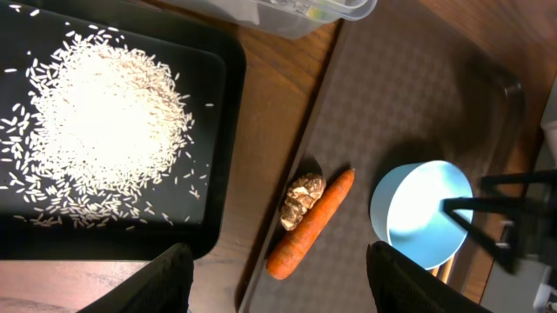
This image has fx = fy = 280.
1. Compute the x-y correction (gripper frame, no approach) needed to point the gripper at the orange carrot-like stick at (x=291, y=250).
right by 0.4 inches / down by 5.0 inches
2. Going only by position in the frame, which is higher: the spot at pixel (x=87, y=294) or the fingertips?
the fingertips
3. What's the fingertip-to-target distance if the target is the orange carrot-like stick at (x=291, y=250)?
7.2 inches
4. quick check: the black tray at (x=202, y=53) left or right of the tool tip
left
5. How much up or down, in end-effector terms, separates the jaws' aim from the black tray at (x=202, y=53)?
up by 1.8 inches
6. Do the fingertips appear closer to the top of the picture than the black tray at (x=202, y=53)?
nope
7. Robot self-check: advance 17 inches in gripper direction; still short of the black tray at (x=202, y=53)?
nope
